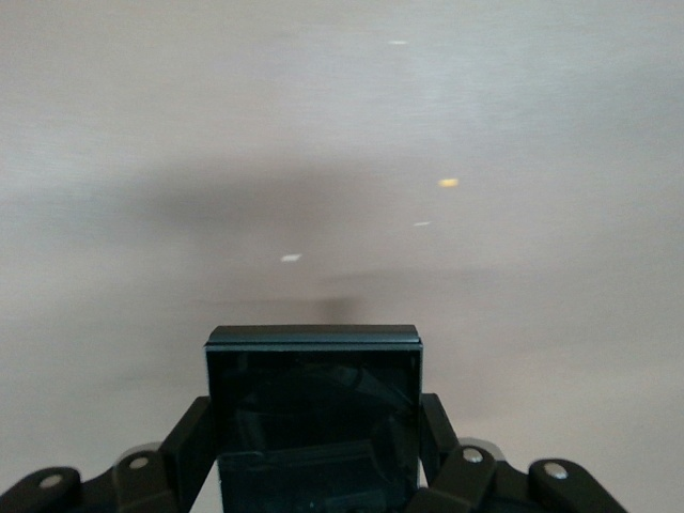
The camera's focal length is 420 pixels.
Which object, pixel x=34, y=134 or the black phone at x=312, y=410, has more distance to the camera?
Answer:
pixel x=34, y=134
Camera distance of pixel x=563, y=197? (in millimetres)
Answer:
192 millimetres
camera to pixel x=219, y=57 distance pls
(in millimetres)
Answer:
173 millimetres
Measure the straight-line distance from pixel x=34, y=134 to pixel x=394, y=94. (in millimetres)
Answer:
158 millimetres
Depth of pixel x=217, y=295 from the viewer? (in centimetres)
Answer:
20.1 centimetres
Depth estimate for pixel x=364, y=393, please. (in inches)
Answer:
5.3 inches
